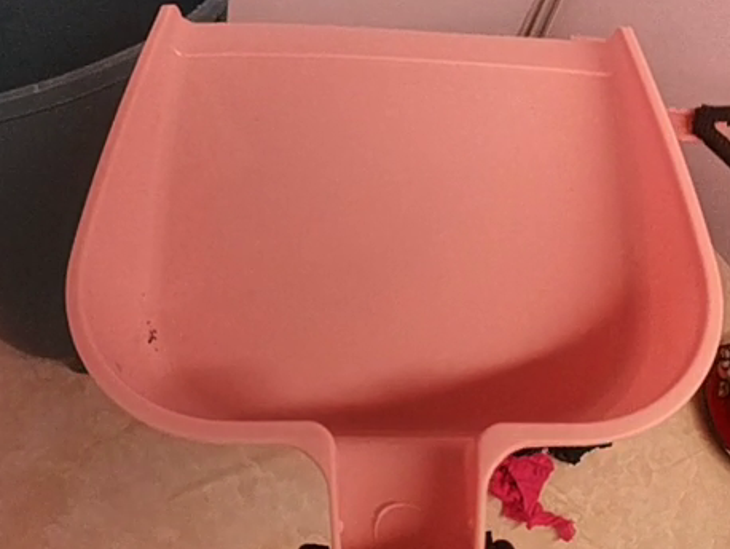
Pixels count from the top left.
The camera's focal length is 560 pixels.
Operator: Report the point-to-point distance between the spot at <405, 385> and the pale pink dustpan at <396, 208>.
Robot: It comes to 0.044 meters.
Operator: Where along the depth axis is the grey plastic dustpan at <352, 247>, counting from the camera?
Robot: This photo doesn't show any grey plastic dustpan.
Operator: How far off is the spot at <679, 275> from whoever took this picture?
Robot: 0.114 meters.
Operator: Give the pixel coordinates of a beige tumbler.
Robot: I'd need a view that shows the beige tumbler, and this one doesn't.
